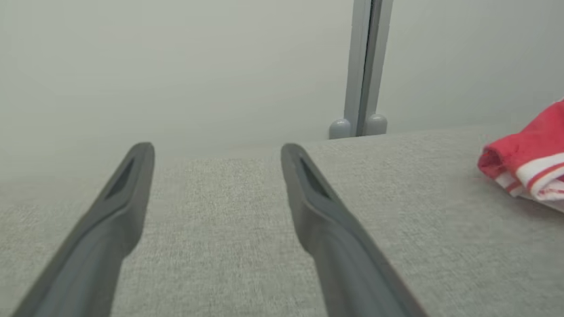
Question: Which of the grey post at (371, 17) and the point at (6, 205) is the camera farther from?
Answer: the grey post at (371, 17)

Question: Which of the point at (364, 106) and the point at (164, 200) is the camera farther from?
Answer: the point at (364, 106)

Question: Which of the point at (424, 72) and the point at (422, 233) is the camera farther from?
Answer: the point at (424, 72)

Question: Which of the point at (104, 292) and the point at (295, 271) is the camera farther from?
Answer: the point at (295, 271)

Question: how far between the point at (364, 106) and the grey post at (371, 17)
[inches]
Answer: 6.3 inches

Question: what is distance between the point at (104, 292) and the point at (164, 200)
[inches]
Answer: 7.4 inches

